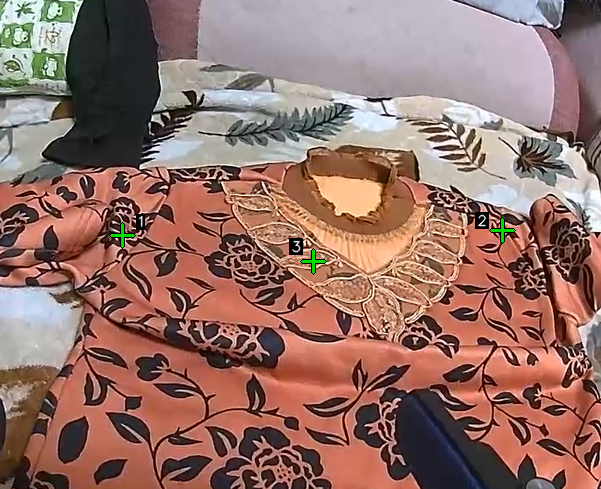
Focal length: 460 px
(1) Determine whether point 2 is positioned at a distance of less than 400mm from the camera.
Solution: no
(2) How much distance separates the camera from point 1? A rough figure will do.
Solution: 386mm
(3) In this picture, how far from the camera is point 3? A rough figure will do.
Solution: 425mm
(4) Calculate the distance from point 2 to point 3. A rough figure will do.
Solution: 257mm
